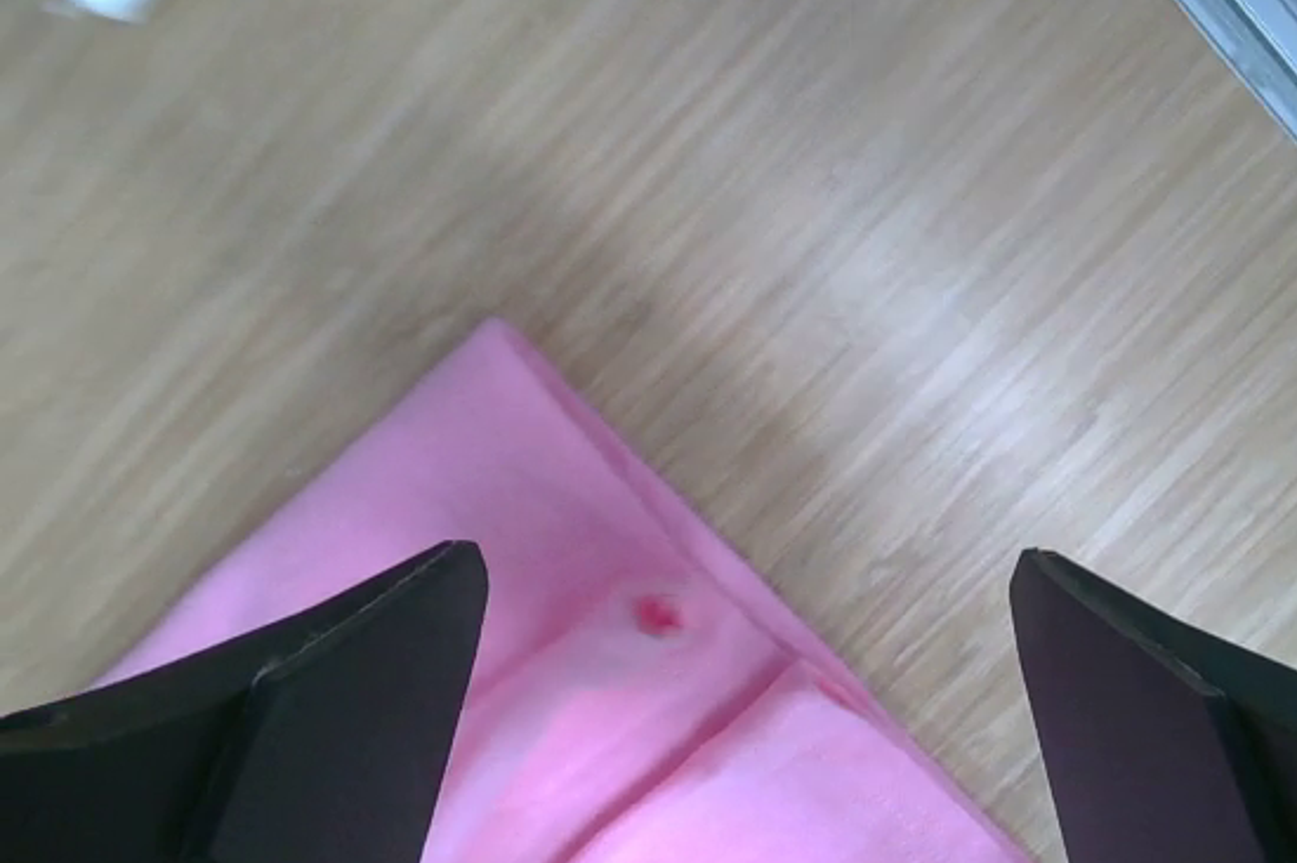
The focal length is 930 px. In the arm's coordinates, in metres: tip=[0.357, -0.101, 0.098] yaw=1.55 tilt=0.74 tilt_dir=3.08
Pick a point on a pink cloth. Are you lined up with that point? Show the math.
Pink cloth: pixel (689, 835)
Going straight down, the gripper lands at: (735, 487)
Error right in the picture ≈ -0.012 m
Error up in the picture ≈ -0.095 m
Picture right, in the arm's axes = (cos(yaw), sin(yaw)) = (cos(1.55), sin(1.55)) = (0.021, 1.000)
Picture up, in the arm's axes = (-sin(yaw), cos(yaw)) = (-1.000, 0.021)
Move = error right × picture right + error up × picture up = -0.012 × (0.021, 1.000) + (-0.095) × (-1.000, 0.021) = (0.095, -0.014) m
Goal = tip + move = (0.357, -0.101) + (0.095, -0.014) = (0.452, -0.115) m
Length of the move = √(0.095² + (-0.014)²) = 0.096 m
Lined up (within 0.02 m)? 0.096 ≥ 0.02, so no
